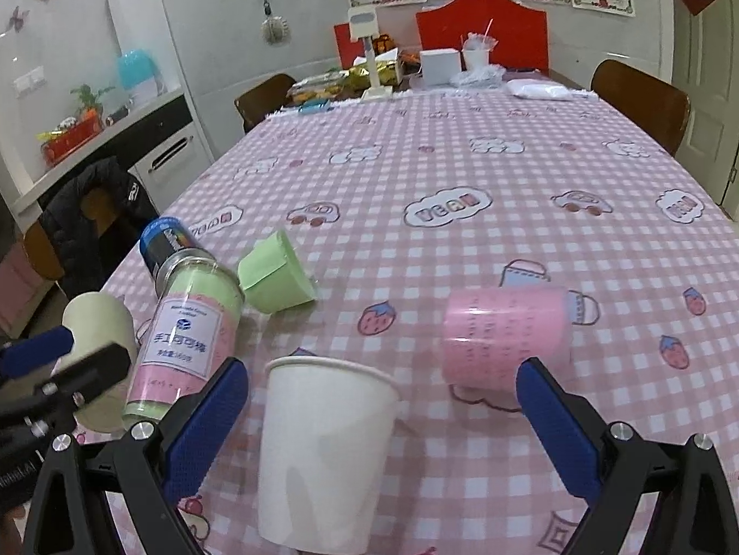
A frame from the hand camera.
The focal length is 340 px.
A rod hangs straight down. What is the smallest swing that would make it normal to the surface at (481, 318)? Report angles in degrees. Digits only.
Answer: 13
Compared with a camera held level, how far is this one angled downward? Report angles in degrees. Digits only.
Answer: 43
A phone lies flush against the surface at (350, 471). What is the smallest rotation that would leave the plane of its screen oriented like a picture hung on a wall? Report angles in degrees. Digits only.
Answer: 45
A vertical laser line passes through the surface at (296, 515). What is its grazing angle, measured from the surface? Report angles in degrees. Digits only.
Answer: 72
